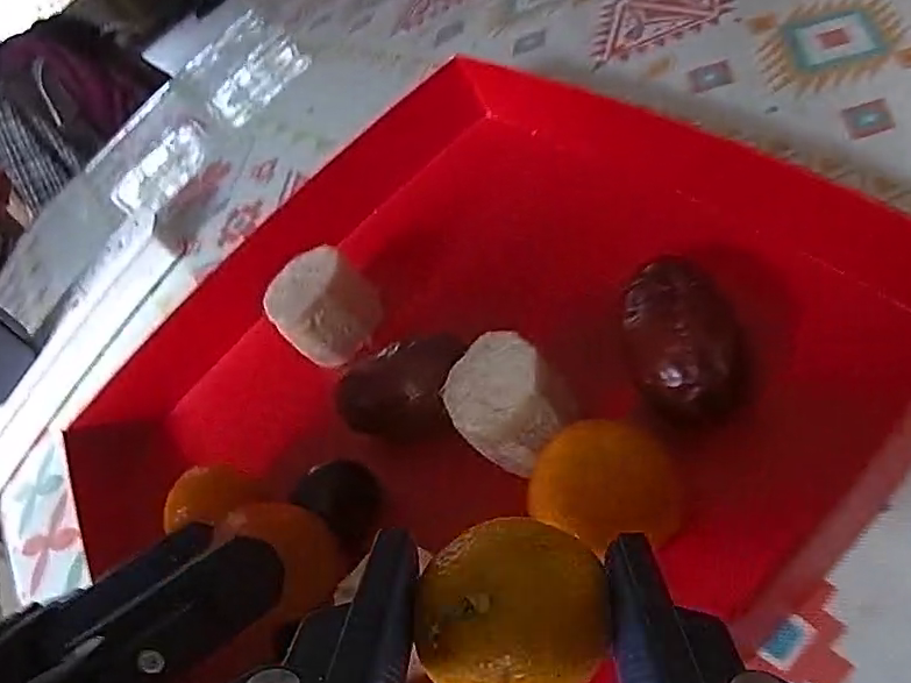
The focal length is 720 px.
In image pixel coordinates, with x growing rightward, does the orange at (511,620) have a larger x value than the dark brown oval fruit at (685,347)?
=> no
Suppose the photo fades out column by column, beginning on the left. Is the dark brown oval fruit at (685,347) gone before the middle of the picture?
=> no
